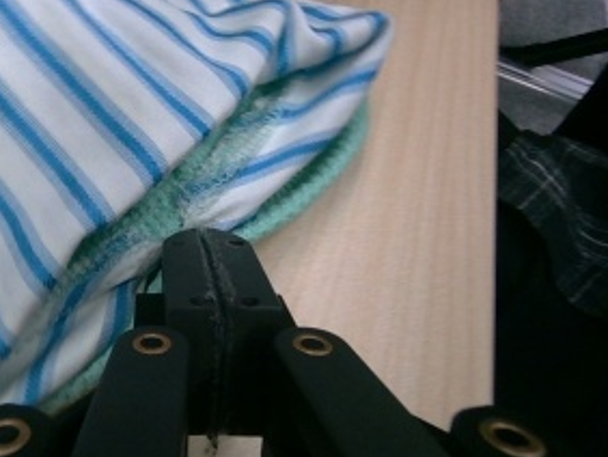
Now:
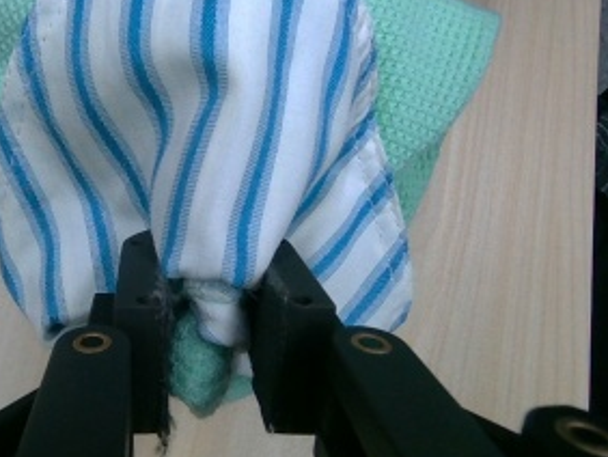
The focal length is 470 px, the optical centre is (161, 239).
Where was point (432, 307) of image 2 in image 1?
[283, 267]
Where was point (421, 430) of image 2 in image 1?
on the gripper
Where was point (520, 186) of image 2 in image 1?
[408, 144]
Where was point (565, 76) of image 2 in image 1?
[461, 46]
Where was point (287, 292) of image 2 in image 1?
on the gripper
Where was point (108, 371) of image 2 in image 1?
on the gripper
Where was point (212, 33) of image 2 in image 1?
out of view
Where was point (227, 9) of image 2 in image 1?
out of view
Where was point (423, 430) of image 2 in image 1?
on the gripper
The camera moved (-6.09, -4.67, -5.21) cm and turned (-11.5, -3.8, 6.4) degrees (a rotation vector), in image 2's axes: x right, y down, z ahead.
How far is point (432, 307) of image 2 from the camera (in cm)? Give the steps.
In image 1: (283, 267)
Lens distortion: small
Corrected for the turn = (283, 267) rotated by (11.5, 3.8, -6.4) degrees = (316, 156)
Shift in y = 156 - 307 = -151 px
Pixels from centre = 156 - 239 = -83 px
Depth = (focal length * move down - pixels from centre * move ahead) / shift = (470 * (-4.67) - (-83) * (-5.21)) / (-151) = (-2194.9 - 432.43) / (-151) = -2627.33 / (-151) = 17.4 cm
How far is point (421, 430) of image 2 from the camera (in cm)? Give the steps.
In image 1: it moves with the camera, so can't triangulate
Depth by eye: about 5.4 cm
